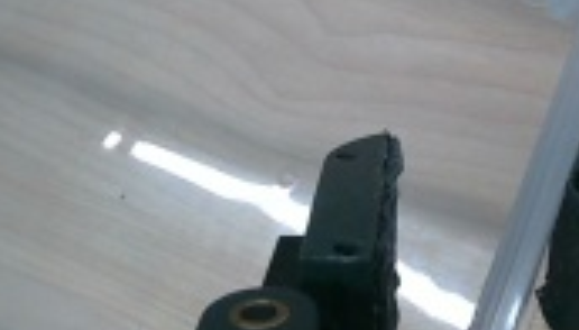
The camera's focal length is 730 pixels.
[INFO] the point at (15, 193) depth estimate: 9 inches
[INFO] line length the point at (459, 210) to the point at (15, 193): 5 inches
[INFO] spatial distance the point at (122, 149) to the point at (530, 35): 5 inches
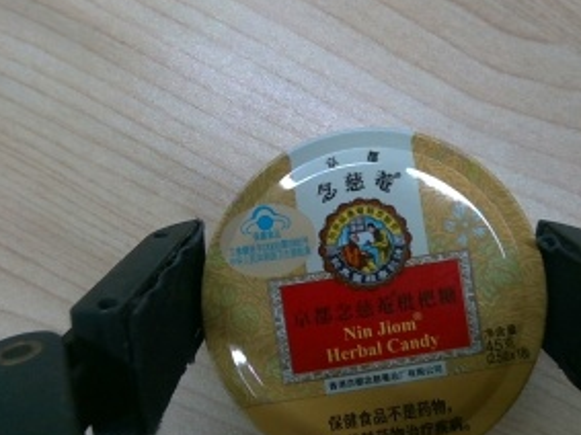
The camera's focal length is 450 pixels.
[INFO] the point at (267, 353) depth estimate: 3 inches
[INFO] line length the point at (475, 120) to the point at (423, 46): 1 inch
[INFO] spatial distance the point at (547, 21) to the point at (109, 413): 5 inches
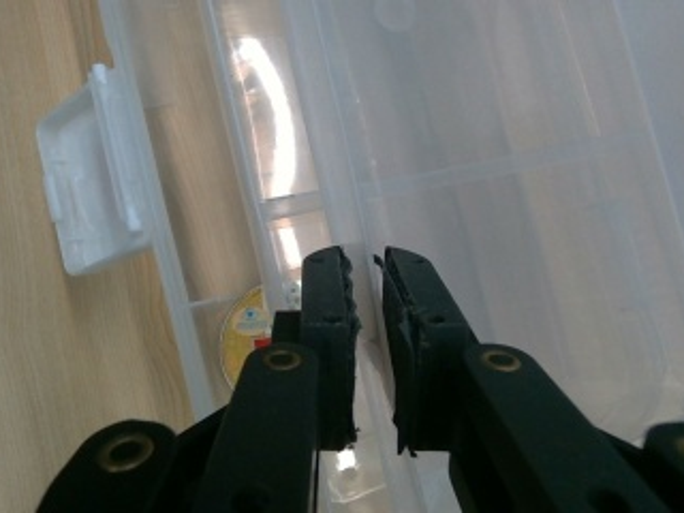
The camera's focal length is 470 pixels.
[INFO] the point at (330, 144) depth estimate: 6 inches
[INFO] line length the point at (593, 41) to the point at (343, 219): 5 inches
[INFO] spatial distance the point at (315, 214) to the point at (330, 144): 1 inch
